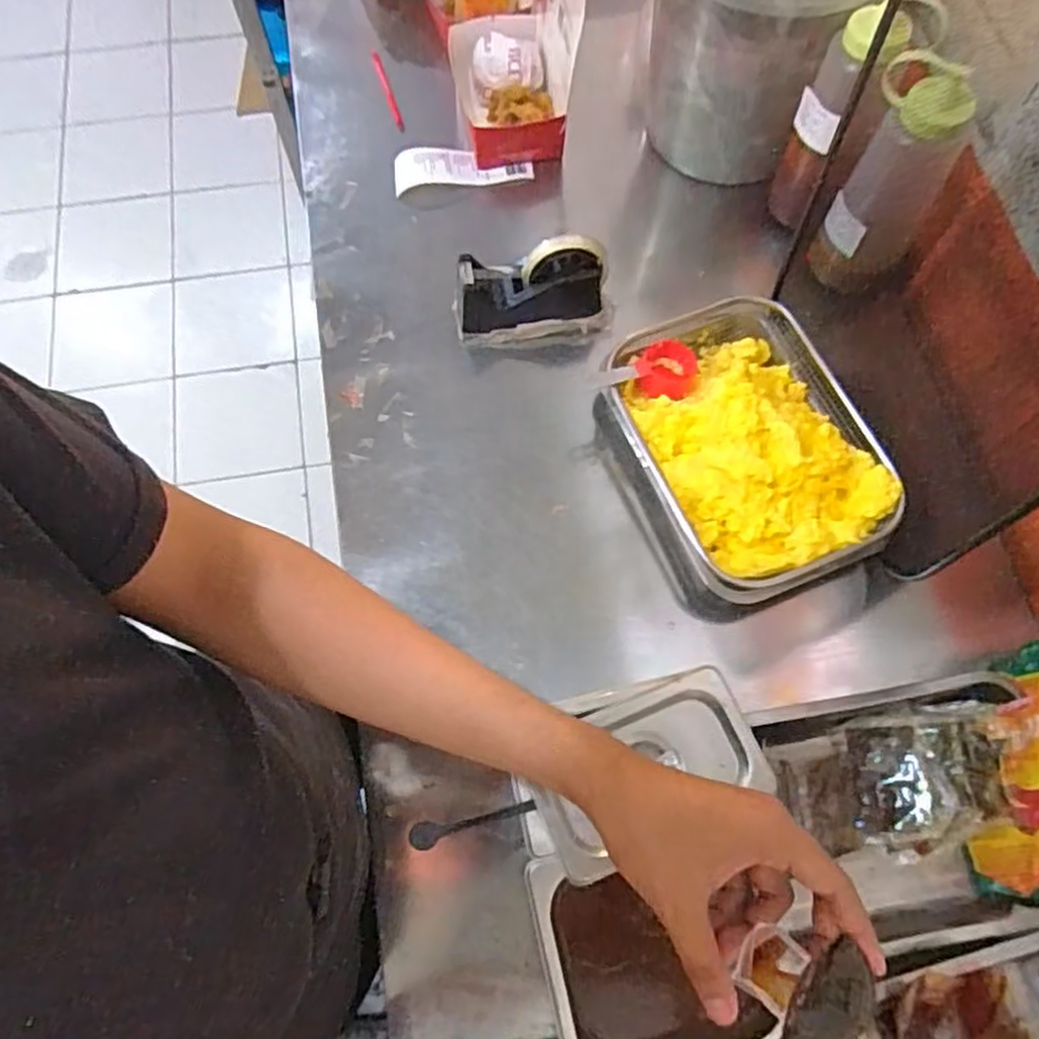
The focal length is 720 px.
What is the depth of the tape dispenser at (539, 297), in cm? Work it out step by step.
Opposite edges: (455, 303), (605, 280)
Actual span parallel to the image plane ~ 16.5 cm
Span in the image = sqrt((605 - 455)**2 + (303 - 280)**2) = 152 px
Depth = focal length * actual span / span in the image = 720 * 16.5 / 152 = 78.2 cm
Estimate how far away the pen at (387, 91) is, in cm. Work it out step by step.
Opposite edges: (373, 51), (402, 133)
Actual span parallel to the image plane ~ 11.3 cm
Span in the image = sqrt((402 - 373)**2 + (133 - 51)**2) = 87 px
Depth = focal length * actual span / span in the image = 720 * 11.3 / 87 = 93.5 cm
